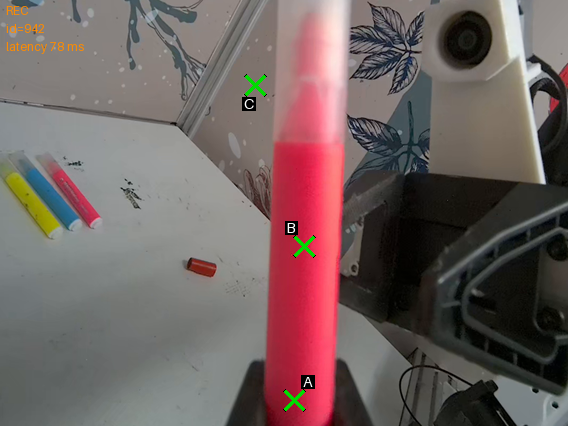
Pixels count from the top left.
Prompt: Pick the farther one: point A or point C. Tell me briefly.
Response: That's point C.

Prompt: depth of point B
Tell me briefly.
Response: It's 6.9 cm away.

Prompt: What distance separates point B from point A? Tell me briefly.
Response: Somewhere around 2.8 cm.

